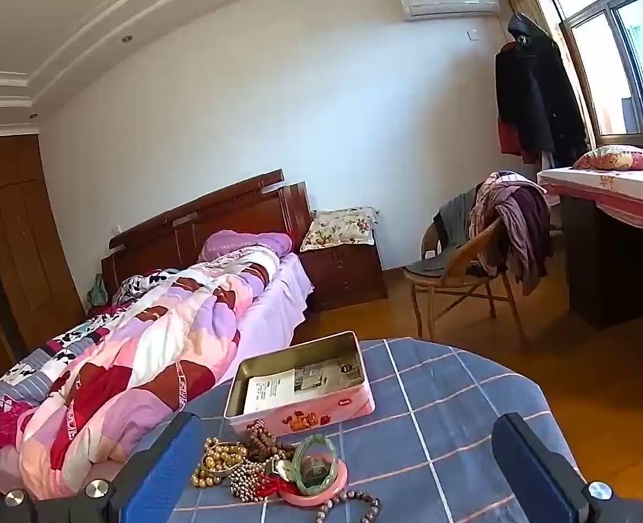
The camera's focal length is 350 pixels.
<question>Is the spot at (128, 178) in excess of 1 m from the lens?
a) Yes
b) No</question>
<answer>a)</answer>
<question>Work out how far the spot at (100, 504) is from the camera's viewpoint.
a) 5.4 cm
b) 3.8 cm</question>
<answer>a)</answer>
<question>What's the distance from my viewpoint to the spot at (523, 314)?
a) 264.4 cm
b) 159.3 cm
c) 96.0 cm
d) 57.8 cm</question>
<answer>b)</answer>
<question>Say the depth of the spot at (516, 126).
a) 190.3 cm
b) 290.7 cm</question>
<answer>a)</answer>
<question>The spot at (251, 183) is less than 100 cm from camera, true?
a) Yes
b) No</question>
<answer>b)</answer>
